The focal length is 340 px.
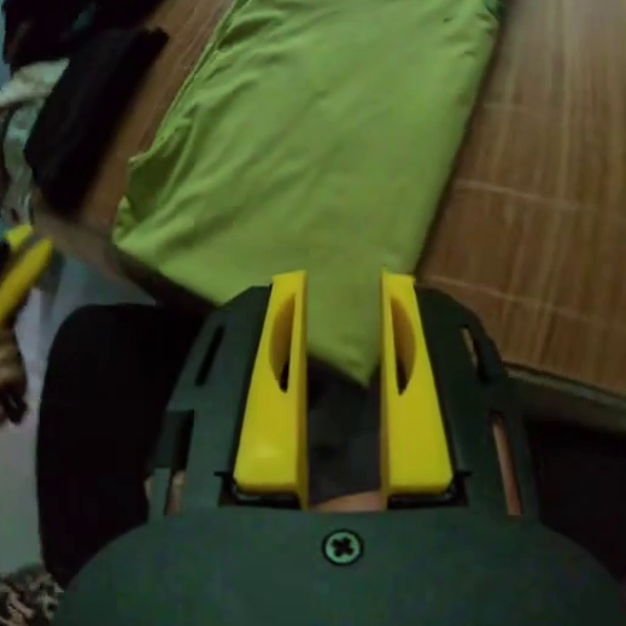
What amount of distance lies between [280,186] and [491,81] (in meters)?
0.21

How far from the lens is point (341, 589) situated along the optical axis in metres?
0.04

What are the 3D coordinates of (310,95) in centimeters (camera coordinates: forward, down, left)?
(29.3, -21.4, 0.7)

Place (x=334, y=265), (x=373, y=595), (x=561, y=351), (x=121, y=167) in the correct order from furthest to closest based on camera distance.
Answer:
(x=121, y=167), (x=334, y=265), (x=561, y=351), (x=373, y=595)

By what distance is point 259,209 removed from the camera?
0.991ft

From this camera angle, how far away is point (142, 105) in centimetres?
48.9

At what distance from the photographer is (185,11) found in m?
0.50

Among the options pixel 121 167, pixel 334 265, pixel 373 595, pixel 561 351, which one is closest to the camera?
pixel 373 595

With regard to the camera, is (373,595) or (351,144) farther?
(351,144)

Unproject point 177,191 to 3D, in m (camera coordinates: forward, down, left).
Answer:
(0.354, -0.135, 0.156)

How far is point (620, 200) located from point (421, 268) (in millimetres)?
158

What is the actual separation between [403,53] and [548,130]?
0.514 ft

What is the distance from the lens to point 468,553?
0.144 ft

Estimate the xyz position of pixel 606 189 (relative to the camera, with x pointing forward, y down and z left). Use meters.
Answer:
(0.168, -0.085, -0.204)

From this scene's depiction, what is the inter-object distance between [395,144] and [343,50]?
145 mm

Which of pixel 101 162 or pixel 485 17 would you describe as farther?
pixel 101 162

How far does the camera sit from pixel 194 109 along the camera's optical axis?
0.35 m

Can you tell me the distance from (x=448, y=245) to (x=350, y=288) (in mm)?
79

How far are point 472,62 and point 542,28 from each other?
0.10 meters

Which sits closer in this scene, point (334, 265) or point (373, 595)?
point (373, 595)

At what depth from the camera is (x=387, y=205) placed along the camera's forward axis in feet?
0.81

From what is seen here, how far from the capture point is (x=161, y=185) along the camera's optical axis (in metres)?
0.37

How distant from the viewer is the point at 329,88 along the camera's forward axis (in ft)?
0.93
